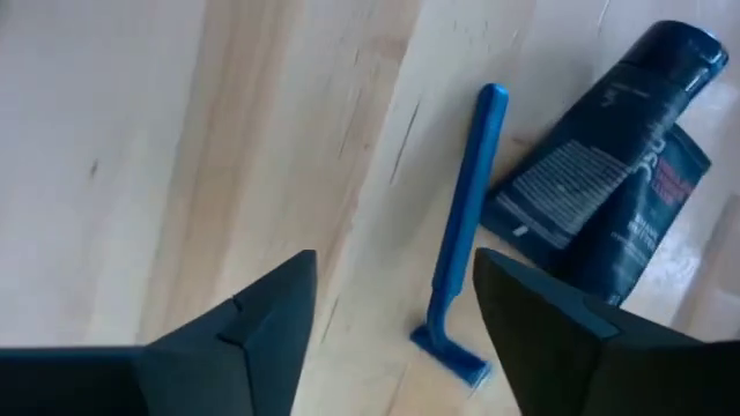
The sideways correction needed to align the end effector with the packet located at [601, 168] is 79 mm right.
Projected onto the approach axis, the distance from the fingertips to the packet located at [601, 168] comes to 46 mm.
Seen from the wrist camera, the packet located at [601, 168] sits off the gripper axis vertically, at 19 mm up.
